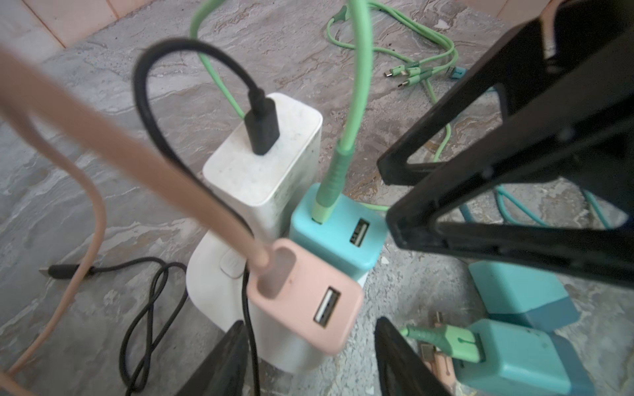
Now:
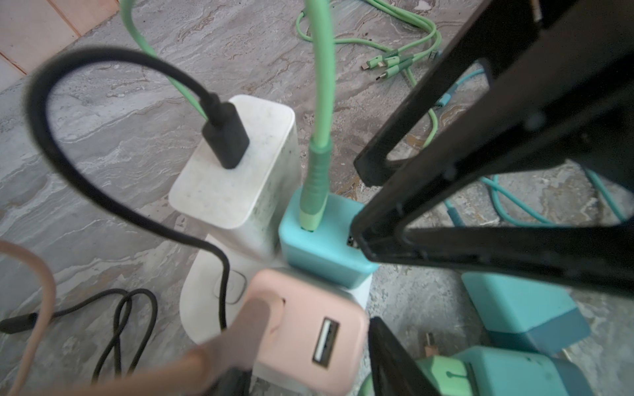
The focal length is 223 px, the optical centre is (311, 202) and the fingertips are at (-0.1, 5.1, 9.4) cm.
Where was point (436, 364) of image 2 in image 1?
[449, 331]
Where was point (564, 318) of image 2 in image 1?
[558, 304]
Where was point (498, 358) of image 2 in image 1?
[503, 329]
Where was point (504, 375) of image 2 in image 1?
[508, 342]
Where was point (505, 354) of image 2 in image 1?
[508, 326]
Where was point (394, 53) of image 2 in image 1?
[415, 64]
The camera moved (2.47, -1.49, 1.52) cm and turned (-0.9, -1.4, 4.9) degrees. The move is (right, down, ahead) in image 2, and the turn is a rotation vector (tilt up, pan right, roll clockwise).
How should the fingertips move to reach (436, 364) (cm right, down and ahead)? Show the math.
Same point in image 1: (449, 331)
Lens distortion: small
Without the rotation = (449, 331) rotated by (0.9, 1.4, -4.9) degrees = (466, 316)
Shift in y = 316 − 364 = -48 px
Pixels from centre = 316 − 202 = 114 px
Depth = (focal length × move down − pixels from centre × move ahead) / shift = (223 × (-1.49) − 114 × 1.52) / (-48) = (-332.27 − 173.28) / (-48) = -505.55 / (-48) = 10.5 cm
Right of the camera ≈ 5.9 cm
Down from the camera ≈ 7.1 cm
Offset = (right, down, depth) − fingertips = (5.9, 7.1, 10.5) − (-0.1, 5.1, 9.4) = (6.0, 2.0, 1.1) cm
Would the fingertips close on that exact spot? no
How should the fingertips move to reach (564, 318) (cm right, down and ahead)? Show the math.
Same point in image 1: (558, 304)
Lens distortion: small
Without the rotation = (558, 304) rotated by (0.9, 1.4, -4.9) degrees = (577, 281)
Shift in y = 281 − 318 = -37 px
Pixels from centre = 281 − 202 = 79 px
Depth = (focal length × move down − pixels from centre × move ahead) / shift = (223 × (-1.49) − 79 × 1.52) / (-37) = (-332.27 − 120.08) / (-37) = -452.35 / (-37) = 12.2 cm
Right of the camera ≈ 14.0 cm
Down from the camera ≈ 6.0 cm
Offset = (right, down, depth) − fingertips = (14.0, 6.0, 12.2) − (-0.1, 5.1, 9.4) = (14.1, 0.9, 2.8) cm
Would the fingertips close on that exact spot? no
